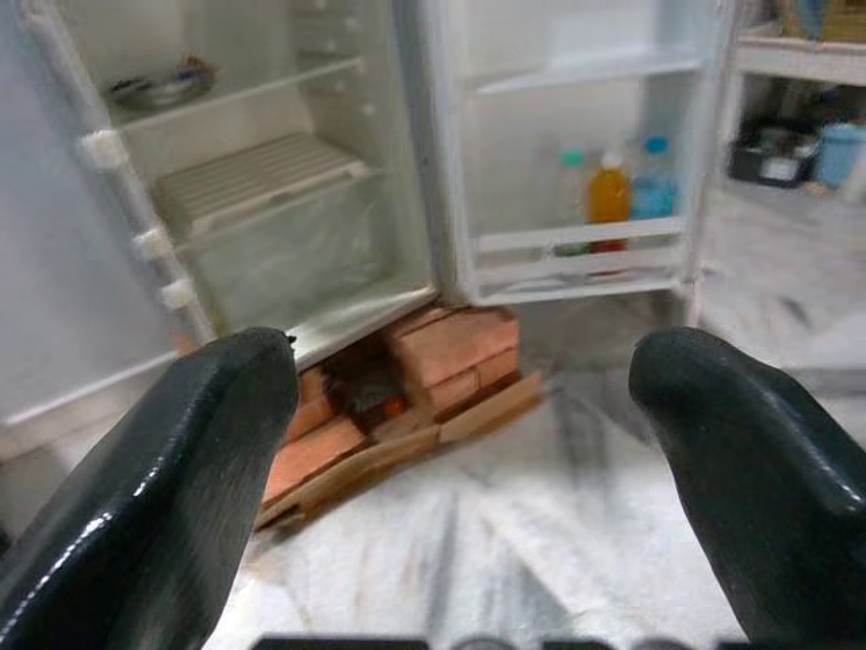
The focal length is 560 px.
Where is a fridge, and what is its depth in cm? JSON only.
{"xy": [322, 165], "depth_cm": 92.2}
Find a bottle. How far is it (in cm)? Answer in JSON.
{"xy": [654, 188], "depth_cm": 83.8}
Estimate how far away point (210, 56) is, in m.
0.917
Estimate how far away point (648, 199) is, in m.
0.844
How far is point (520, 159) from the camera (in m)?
0.838
